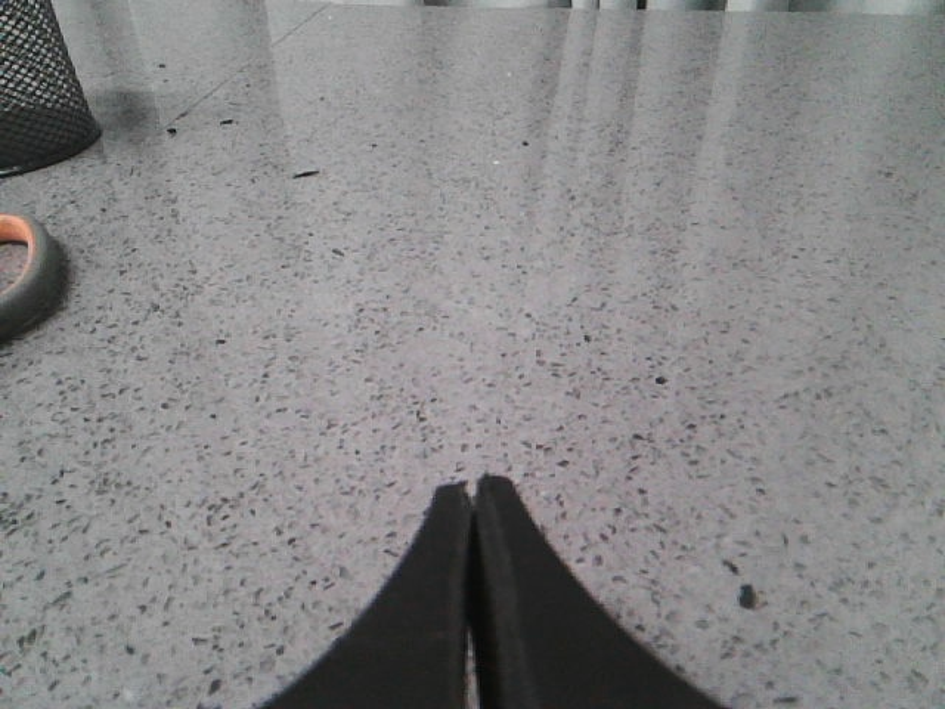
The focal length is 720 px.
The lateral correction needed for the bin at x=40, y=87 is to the left.
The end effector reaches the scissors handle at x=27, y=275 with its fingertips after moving 146 mm to the left, 7 mm up and 133 mm forward.
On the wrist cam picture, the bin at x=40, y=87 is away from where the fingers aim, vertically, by 62 mm up.
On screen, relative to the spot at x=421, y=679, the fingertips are higher.
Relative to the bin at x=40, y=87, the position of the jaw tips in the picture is lower.
